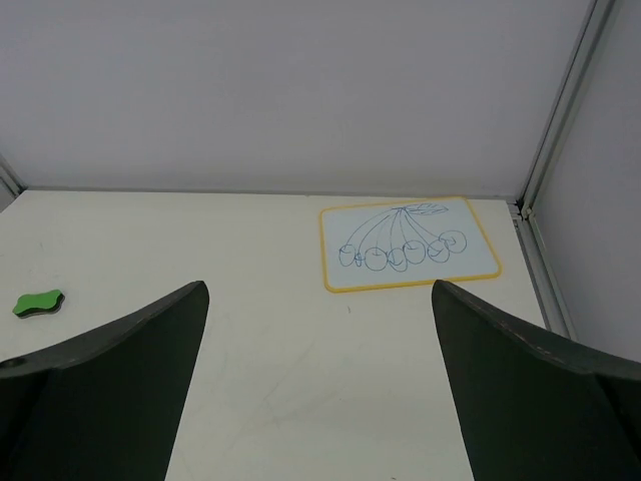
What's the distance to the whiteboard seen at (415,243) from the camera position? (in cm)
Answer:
Its depth is about 71.1 centimeters.
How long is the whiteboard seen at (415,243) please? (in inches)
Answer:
Estimated 11.7 inches.
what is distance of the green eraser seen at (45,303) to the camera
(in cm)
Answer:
The green eraser seen at (45,303) sits about 65.7 centimeters away.
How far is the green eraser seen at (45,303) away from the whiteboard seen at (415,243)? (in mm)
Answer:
Roughly 650 millimeters in a straight line.
